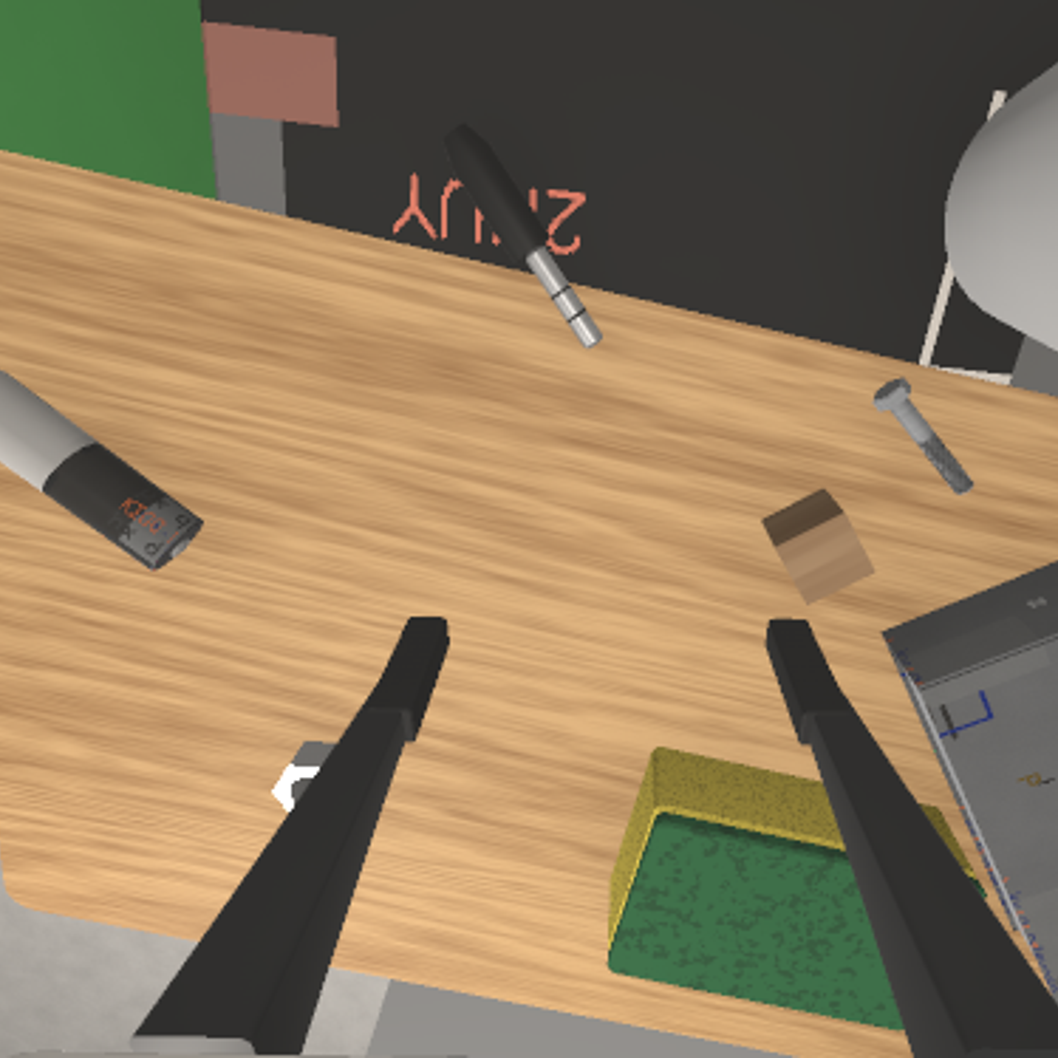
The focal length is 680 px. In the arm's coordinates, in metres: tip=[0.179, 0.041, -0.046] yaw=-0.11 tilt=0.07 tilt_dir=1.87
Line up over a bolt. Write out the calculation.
Bolt: at (923, 434)
Where the gripper would land: (611, 559)
Offset right in the picture ≈ 0.090 m
Offset up in the picture ≈ 0.045 m
Picture right, in the arm's axes = (cos(yaw), sin(yaw)) = (cos(-0.11), sin(-0.11)) = (0.994, -0.110)
Picture up, in the arm's axes = (-sin(yaw), cos(yaw)) = (0.110, 0.994)
Move = offset right × picture right + offset up × picture up = 0.090 × (0.994, -0.110) + 0.045 × (0.110, 0.994) = (0.094, 0.035) m
New position = tip + move = (0.179, 0.041) + (0.094, 0.035) = (0.273, 0.076) m
Distance to move = √(0.094² + 0.035²) = 0.100 m
Lined up to begin with (within 0.02 m)? 0.100 ≥ 0.02, so no
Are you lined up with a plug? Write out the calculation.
Plug: at (513, 222)
Where the gripper would land: (611, 559)
Offset right in the picture ≈ -0.026 m
Offset up in the picture ≈ 0.101 m
Picture right, in the arm's axes = (cos(yaw), sin(yaw)) = (cos(-0.11), sin(-0.11)) = (0.994, -0.110)
Picture up, in the arm's axes = (-sin(yaw), cos(yaw)) = (0.110, 0.994)
Move = offset right × picture right + offset up × picture up = -0.026 × (0.994, -0.110) + 0.101 × (0.110, 0.994) = (-0.015, 0.103) m
New position = tip + move = (0.179, 0.041) + (-0.015, 0.103) = (0.164, 0.144) m
Distance to move = √((-0.015)² + 0.103²) = 0.104 m
Lined up (within 0.02 m)? 0.104 ≥ 0.02, so no
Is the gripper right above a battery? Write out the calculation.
Battery: at (72, 468)
Where the gripper would land: (611, 559)
Offset right in the picture ≈ -0.159 m
Offset up in the picture ≈ 0.035 m
Picture right, in the arm's axes = (cos(yaw), sin(yaw)) = (cos(-0.11), sin(-0.11)) = (0.994, -0.110)
Picture up, in the arm's axes = (-sin(yaw), cos(yaw)) = (0.110, 0.994)
Move = offset right × picture right + offset up × picture up = -0.159 × (0.994, -0.110) + 0.035 × (0.110, 0.994) = (-0.154, 0.052) m
New position = tip + move = (0.179, 0.041) + (-0.154, 0.052) = (0.025, 0.093) m
Distance to move = √((-0.154)² + 0.052²) = 0.163 m
Lined up (within 0.02 m)? 0.163 ≥ 0.02, so no
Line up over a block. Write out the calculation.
Block: at (818, 547)
Where the gripper would land: (611, 559)
Offset right in the picture ≈ 0.060 m
Offset up in the picture ≈ 0.015 m
Picture right, in the arm's axes = (cos(yaw), sin(yaw)) = (cos(-0.11), sin(-0.11)) = (0.994, -0.110)
Picture up, in the arm's axes = (-sin(yaw), cos(yaw)) = (0.110, 0.994)
Move = offset right × picture right + offset up × picture up = 0.060 × (0.994, -0.110) + 0.015 × (0.110, 0.994) = (0.061, 0.008) m
New position = tip + move = (0.179, 0.041) + (0.061, 0.008) = (0.240, 0.049) m
Distance to move = √(0.061² + 0.008²) = 0.062 m
Lined up to begin with (within 0.02 m)? 0.062 ≥ 0.02, so no
